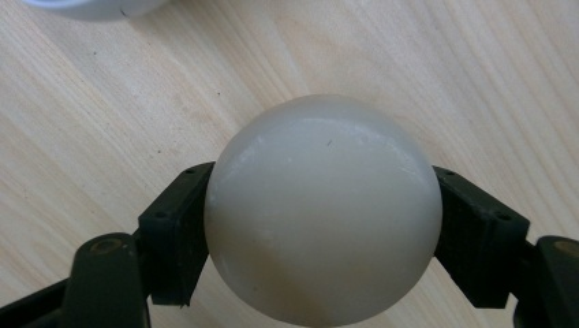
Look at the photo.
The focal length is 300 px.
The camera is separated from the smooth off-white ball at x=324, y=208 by 75 millimetres.
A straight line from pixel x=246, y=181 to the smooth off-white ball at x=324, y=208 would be 21 millimetres long.
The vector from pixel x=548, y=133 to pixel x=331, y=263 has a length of 158 millimetres.
